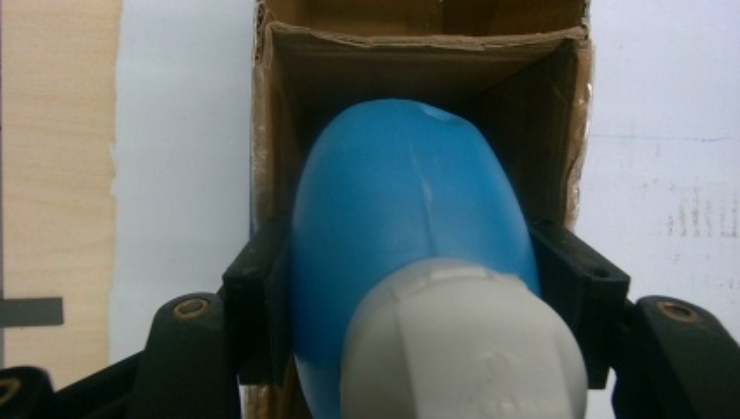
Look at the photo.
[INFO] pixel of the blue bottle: (407,227)
